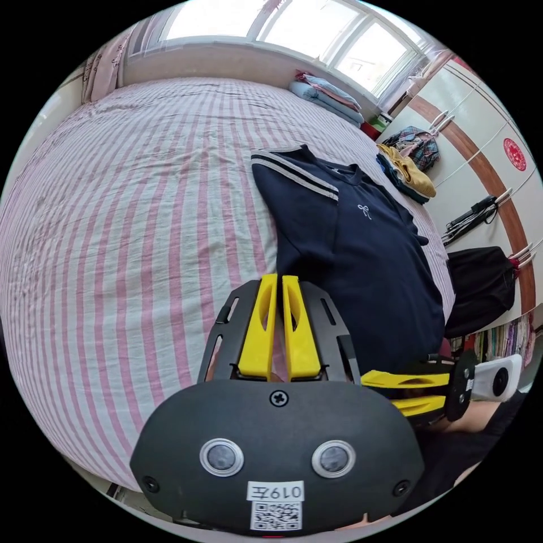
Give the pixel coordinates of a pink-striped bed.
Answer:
(141,186)

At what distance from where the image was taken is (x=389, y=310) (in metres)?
0.34

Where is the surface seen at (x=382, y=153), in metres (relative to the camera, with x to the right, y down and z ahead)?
(0.784, -0.879, 0.803)

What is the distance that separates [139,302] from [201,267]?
11.5cm

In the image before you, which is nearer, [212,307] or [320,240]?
[212,307]

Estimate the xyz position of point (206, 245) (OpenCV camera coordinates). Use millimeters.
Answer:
(-117, -47, 252)

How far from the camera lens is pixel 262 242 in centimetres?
29.3

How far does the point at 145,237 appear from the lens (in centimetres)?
21.4

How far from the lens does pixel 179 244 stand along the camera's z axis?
234 mm

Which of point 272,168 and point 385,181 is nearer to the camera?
point 272,168

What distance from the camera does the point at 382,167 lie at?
2.718 feet

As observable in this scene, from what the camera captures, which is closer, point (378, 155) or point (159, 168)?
point (159, 168)

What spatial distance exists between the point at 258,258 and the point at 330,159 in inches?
21.95

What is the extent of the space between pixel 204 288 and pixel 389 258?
1.613ft

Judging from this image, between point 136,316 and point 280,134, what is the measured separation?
0.71 meters

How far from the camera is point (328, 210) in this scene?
0.37m

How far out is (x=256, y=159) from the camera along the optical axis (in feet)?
1.14

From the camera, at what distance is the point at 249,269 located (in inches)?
10.56
